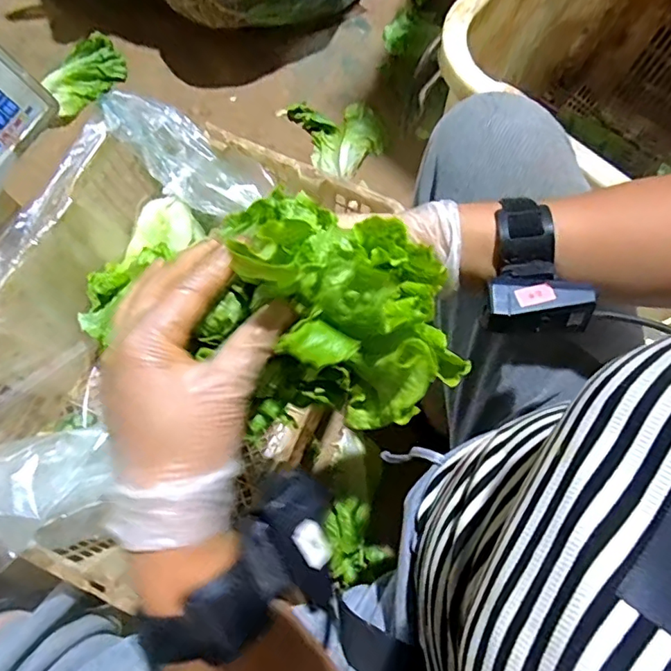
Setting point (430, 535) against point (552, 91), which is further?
point (552, 91)

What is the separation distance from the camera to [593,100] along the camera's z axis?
2.909ft

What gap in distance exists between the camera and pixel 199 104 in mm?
891

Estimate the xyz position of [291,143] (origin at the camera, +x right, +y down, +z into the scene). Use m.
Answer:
(-0.073, -0.320, 0.874)

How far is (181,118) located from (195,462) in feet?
1.56

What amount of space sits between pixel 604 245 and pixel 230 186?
379 mm

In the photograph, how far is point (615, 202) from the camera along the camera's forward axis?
0.35m

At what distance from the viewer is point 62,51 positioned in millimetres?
895

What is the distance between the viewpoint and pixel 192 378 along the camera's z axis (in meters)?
0.24

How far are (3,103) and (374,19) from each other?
66.1 cm

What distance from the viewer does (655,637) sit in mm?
170

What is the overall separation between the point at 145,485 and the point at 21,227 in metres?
0.47

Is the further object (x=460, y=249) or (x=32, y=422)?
(x=32, y=422)

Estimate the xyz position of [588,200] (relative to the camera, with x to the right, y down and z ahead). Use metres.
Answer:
(0.173, -0.092, 0.359)

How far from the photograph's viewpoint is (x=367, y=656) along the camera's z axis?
37.8 centimetres

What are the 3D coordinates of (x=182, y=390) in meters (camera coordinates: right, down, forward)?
(-0.070, 0.025, 0.239)

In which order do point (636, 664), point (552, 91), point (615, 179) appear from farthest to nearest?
point (552, 91) → point (615, 179) → point (636, 664)

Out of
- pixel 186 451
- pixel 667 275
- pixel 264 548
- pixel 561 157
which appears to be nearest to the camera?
pixel 186 451

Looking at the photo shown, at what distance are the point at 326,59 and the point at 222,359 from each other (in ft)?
2.74

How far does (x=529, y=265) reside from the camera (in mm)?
350

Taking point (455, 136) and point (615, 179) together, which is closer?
point (455, 136)

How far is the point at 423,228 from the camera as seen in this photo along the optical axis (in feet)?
1.17

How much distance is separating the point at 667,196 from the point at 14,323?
600 millimetres
